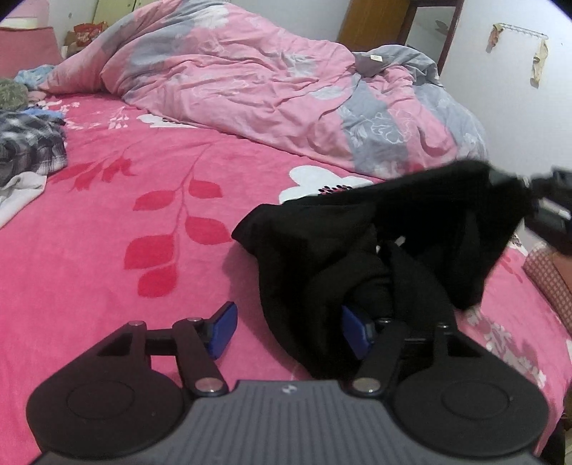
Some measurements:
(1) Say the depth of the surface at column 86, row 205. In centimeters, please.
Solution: 22.5 centimeters
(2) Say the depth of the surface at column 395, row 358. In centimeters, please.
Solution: 6.8 centimeters
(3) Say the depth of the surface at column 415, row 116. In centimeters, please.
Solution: 53.6 centimeters
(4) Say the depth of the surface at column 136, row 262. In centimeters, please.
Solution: 19.1 centimeters
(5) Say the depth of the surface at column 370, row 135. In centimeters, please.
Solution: 51.4 centimeters
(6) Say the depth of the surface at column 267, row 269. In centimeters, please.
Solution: 16.3 centimeters
